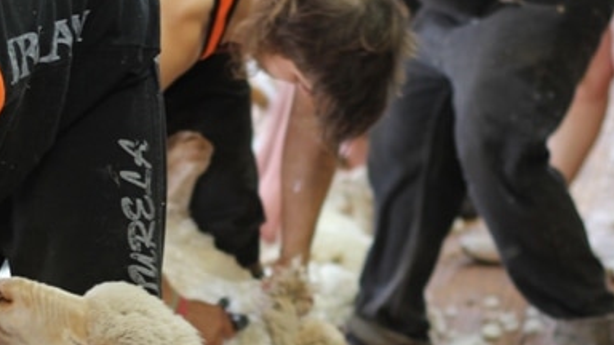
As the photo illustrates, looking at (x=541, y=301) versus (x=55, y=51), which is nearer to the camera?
(x=55, y=51)

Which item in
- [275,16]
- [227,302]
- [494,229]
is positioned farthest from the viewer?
[494,229]

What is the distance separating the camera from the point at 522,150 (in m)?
6.82

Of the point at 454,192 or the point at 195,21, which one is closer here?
the point at 195,21

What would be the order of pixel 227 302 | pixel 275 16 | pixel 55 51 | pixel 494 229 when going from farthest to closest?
pixel 494 229, pixel 227 302, pixel 275 16, pixel 55 51

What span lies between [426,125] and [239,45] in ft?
7.59

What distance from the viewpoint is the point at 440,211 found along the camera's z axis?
762cm

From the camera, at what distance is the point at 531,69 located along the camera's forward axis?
6.78 meters

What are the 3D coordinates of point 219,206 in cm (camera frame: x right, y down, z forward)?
(-16, 6, 609)

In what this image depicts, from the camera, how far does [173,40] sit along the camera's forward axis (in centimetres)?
499

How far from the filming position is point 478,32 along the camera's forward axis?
6920 mm

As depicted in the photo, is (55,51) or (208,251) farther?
(208,251)

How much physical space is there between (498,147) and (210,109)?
1181mm

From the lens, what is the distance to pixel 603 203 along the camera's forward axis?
10294 millimetres

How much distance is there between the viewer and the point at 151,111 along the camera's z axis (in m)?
4.34

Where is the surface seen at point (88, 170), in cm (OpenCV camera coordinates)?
(-28, 0, 423)

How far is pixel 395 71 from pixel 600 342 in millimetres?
2055

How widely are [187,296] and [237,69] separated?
561 millimetres

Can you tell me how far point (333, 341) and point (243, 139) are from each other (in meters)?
0.41

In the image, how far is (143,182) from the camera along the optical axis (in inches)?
168

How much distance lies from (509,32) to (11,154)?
2876 millimetres

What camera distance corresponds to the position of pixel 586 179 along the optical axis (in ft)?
35.5

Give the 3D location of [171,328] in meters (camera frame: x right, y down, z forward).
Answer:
(-0.16, 0.18, 3.85)
